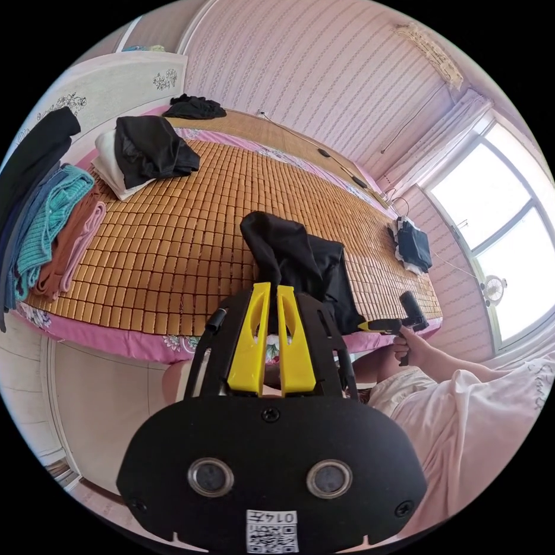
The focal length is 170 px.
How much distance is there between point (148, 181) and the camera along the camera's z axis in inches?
14.35

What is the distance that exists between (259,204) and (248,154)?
0.409 meters

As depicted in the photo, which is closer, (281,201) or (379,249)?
(281,201)

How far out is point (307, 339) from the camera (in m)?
0.079

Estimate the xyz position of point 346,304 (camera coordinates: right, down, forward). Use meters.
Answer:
(0.205, 0.079, 0.467)

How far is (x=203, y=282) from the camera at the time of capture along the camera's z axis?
12.98 inches

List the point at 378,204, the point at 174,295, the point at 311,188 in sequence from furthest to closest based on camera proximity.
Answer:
the point at 378,204 → the point at 311,188 → the point at 174,295

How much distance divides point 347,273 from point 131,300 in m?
0.586

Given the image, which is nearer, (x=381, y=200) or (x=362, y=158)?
(x=381, y=200)

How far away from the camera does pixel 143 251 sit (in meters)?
0.300

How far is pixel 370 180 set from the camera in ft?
5.130

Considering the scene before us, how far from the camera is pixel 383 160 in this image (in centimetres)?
165.7

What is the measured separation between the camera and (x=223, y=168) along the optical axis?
0.544 m

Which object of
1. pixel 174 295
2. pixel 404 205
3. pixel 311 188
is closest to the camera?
pixel 174 295

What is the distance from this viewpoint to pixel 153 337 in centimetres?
24.9

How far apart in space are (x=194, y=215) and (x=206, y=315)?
0.266m

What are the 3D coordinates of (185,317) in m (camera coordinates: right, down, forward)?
(-0.175, 0.075, 0.284)

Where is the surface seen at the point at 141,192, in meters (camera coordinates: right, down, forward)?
(-0.401, -0.255, 0.361)

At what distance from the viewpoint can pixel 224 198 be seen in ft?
1.539

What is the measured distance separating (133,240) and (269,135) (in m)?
1.227

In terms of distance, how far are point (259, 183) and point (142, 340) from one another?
0.615 metres

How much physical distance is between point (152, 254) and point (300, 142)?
1.518 metres

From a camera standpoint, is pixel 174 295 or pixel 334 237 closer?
pixel 174 295
